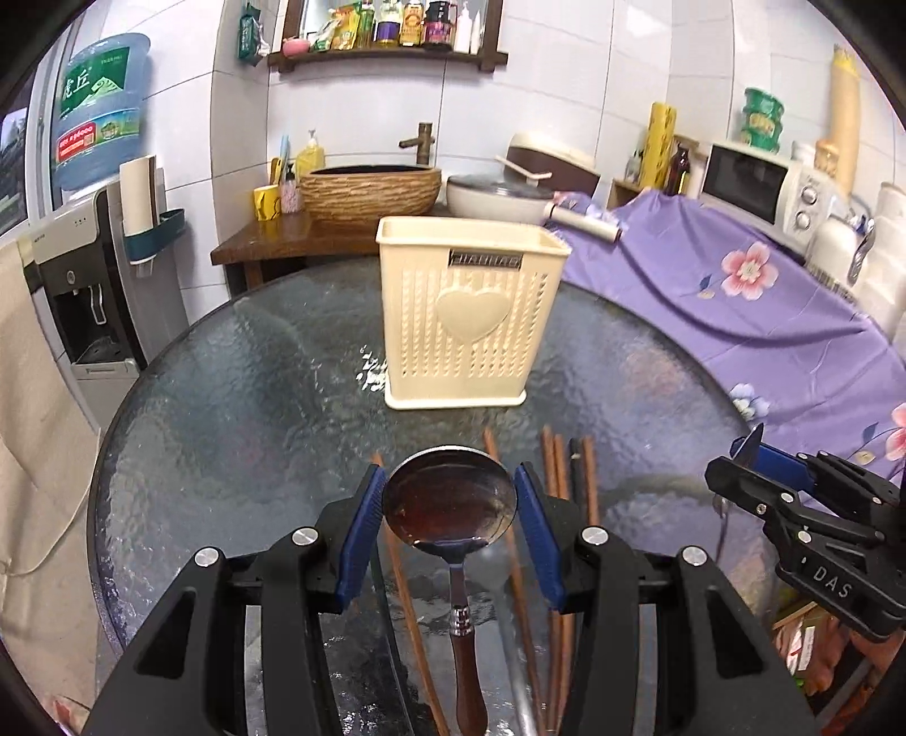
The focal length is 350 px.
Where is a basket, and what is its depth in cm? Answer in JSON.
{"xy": [467, 316], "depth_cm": 26.2}
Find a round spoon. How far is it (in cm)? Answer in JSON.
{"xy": [450, 497], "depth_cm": 11.0}
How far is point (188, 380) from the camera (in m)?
0.32
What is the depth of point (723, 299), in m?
0.62
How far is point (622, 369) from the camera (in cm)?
40.6
